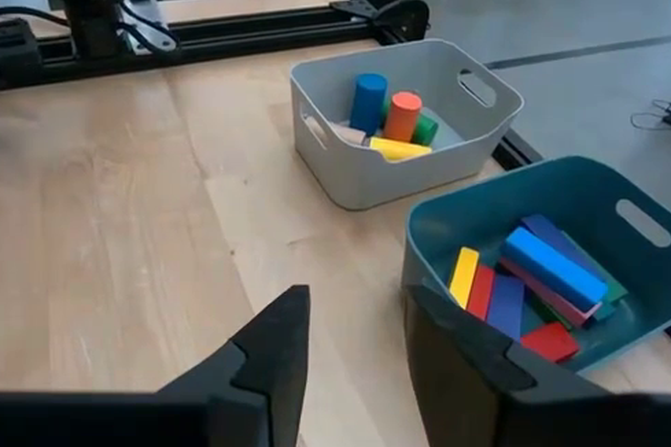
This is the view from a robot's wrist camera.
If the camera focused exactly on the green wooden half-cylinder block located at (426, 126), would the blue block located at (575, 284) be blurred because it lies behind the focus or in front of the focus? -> in front of the focus
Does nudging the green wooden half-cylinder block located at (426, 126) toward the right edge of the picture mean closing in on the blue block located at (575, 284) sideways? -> yes
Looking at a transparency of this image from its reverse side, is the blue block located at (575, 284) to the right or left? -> left
